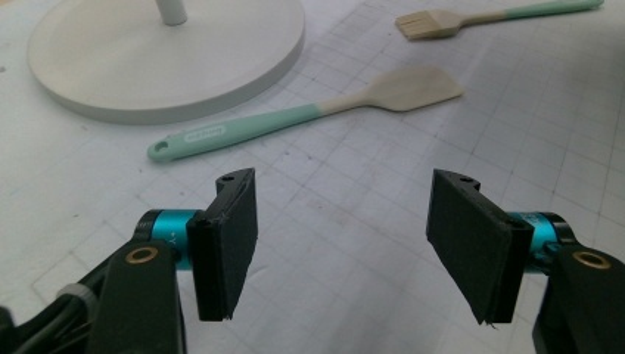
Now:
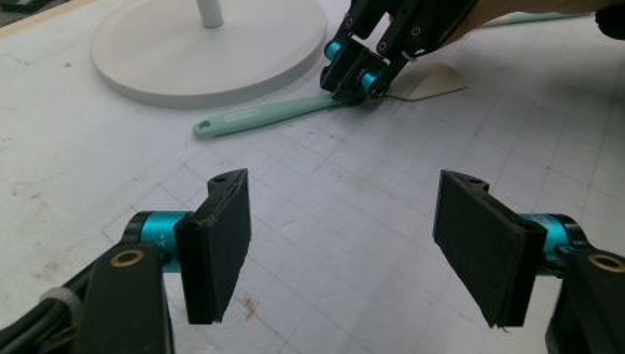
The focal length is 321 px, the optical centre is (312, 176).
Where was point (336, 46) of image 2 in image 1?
moved
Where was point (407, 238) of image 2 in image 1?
[397, 284]
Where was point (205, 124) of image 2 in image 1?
[162, 145]
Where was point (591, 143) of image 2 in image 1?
[599, 161]
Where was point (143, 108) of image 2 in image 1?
[91, 124]
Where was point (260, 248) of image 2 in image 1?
hidden
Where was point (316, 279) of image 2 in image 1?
[290, 342]
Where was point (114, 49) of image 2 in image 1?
[56, 51]
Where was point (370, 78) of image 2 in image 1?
moved
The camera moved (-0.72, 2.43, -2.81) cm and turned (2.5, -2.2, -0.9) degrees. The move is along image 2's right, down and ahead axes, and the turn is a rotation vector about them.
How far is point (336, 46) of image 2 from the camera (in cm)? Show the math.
Match in image 1: it moved, so can't triangulate
Depth ~ 23.2 cm
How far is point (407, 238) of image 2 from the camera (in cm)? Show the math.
Match in image 1: (397, 284)
Lens distortion: small
Corrected for the turn = (397, 284) rotated by (-2.5, 2.2, 0.9) degrees = (410, 303)
Shift in y = 303 - 238 = 65 px
Pixels from centre = 303 - 176 = 127 px
Depth = (focal length * move down - pixels from centre * move ahead) / shift = (321 * 2.43 - 127 * (-2.81)) / 65 = (780.03 - (-356.87)) / 65 = 1136.9 / 65 = 17.5 cm
